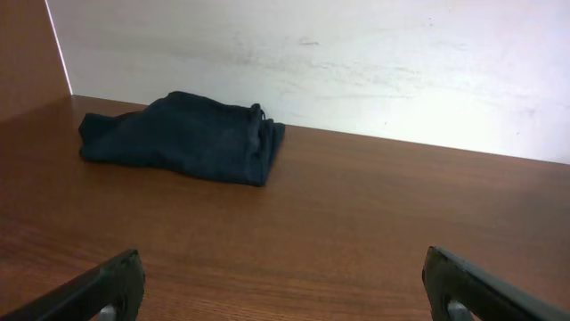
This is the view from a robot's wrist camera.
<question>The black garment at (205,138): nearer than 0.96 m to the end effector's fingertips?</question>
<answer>yes</answer>
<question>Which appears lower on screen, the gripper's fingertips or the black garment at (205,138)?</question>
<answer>the gripper's fingertips</answer>
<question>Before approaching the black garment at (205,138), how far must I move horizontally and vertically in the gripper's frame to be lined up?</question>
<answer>0.130 m left and 0.100 m down</answer>
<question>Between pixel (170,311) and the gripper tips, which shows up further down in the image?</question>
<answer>pixel (170,311)</answer>
